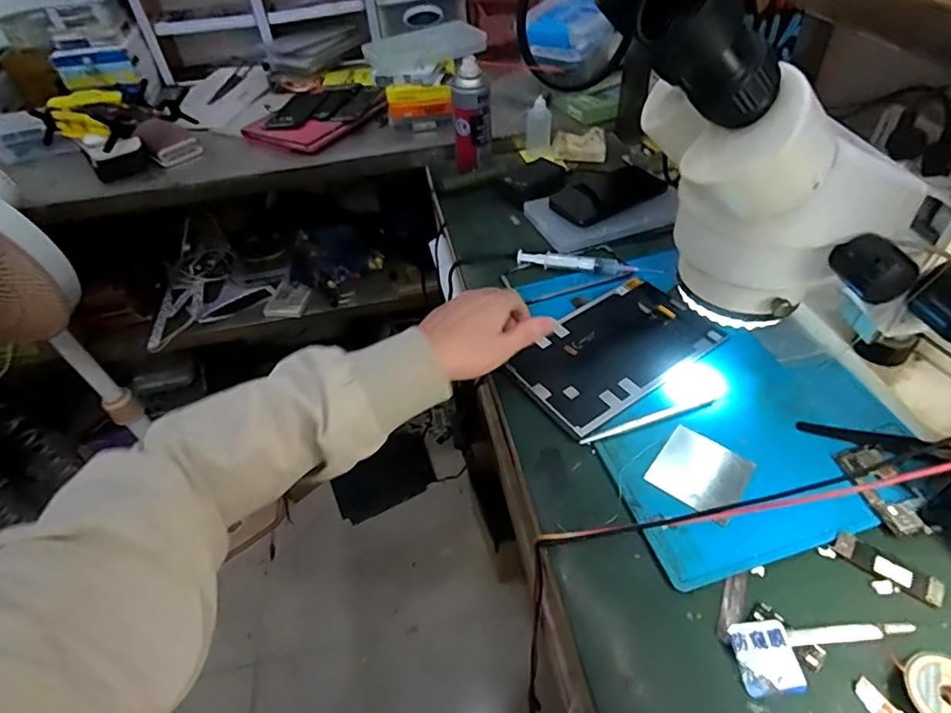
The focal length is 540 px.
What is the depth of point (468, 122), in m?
0.713
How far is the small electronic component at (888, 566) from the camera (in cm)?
37.6
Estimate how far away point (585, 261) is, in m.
0.615
